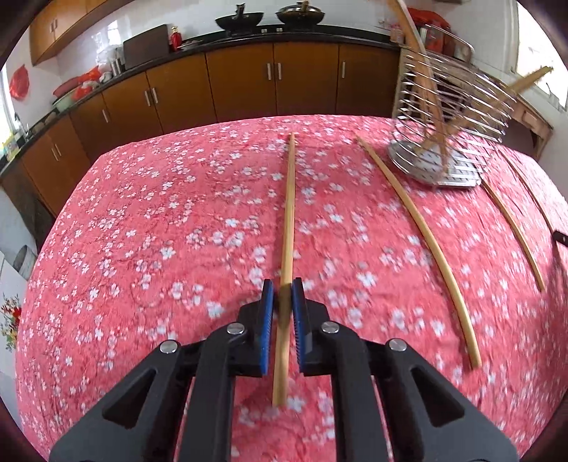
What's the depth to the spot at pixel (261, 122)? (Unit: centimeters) 28.5 centimetres
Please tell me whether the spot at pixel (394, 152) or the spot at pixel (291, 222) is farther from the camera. the spot at pixel (394, 152)
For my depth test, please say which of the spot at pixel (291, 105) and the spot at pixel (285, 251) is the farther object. the spot at pixel (291, 105)
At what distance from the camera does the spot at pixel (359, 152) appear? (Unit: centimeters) 22.7 centimetres
